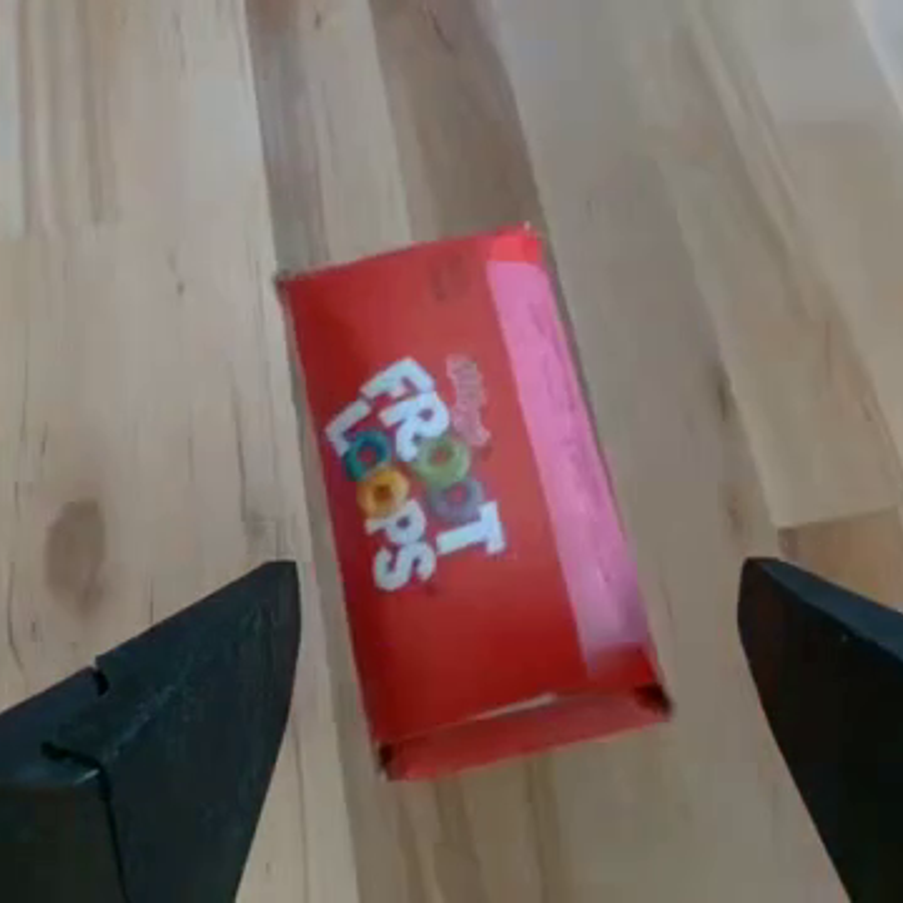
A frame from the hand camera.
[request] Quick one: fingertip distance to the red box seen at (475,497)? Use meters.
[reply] 0.016 m
